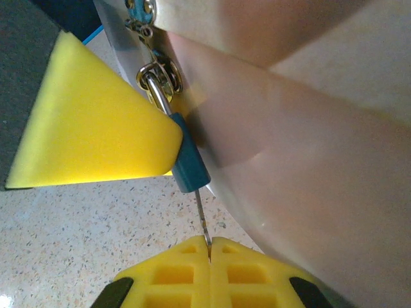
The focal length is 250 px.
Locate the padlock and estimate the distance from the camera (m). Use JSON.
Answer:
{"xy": [187, 161], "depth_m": 0.081}

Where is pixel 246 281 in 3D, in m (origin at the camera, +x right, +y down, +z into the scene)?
(0.012, 0.036, 0.072)

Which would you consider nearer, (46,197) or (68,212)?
(68,212)

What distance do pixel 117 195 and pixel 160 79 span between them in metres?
0.17

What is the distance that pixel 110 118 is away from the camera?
0.06 m

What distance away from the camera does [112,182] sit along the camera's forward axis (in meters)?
0.25

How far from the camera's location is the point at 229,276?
0.230ft

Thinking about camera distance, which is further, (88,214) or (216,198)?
(88,214)

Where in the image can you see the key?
(200, 215)

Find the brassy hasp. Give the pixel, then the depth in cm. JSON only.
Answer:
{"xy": [166, 73], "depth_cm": 9.0}

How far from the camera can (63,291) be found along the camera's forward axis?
20.0cm

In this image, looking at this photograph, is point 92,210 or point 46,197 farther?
point 46,197

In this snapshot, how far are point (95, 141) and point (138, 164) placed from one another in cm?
1.3

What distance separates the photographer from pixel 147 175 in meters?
0.07

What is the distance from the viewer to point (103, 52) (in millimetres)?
473

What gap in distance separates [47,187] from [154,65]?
0.902 ft

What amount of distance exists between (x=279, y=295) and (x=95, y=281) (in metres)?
0.18

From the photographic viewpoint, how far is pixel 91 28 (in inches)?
23.95

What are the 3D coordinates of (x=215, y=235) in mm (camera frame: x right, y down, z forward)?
(6, 53, 168)

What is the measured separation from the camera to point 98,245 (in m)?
0.21
